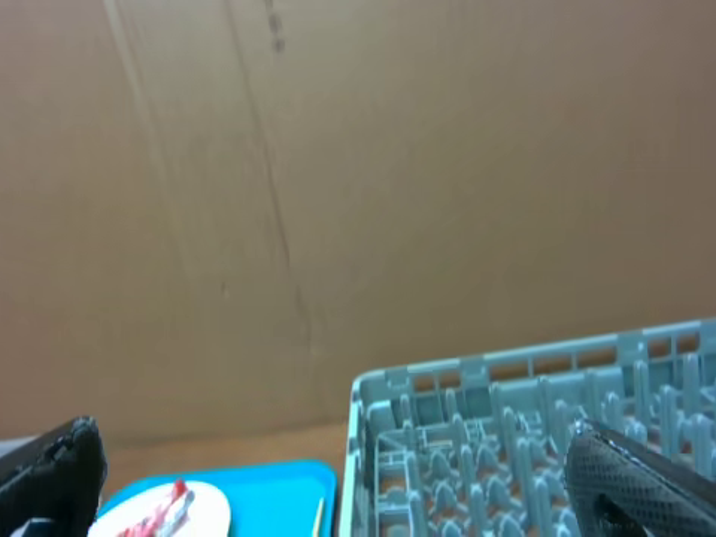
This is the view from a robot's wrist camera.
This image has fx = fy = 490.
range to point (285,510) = 55 cm.
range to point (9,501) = 7 cm.
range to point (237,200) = 63 cm.
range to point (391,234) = 63 cm.
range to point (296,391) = 71 cm.
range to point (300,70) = 58 cm.
